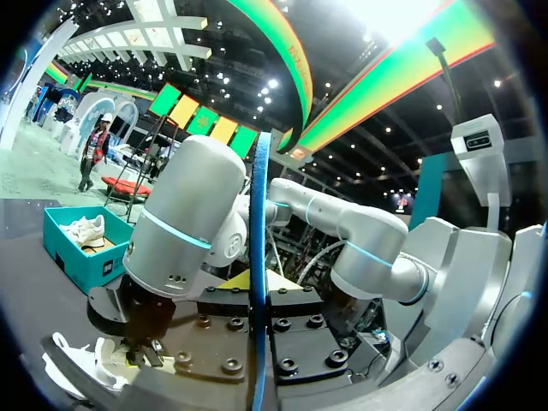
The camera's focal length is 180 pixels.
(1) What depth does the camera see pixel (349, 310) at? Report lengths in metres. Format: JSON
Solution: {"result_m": 2.79}
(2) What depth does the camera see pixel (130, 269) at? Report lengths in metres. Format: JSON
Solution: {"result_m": 0.14}
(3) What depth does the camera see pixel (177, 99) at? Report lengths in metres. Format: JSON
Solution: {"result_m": 5.44}
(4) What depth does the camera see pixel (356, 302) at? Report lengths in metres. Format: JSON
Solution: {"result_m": 2.85}
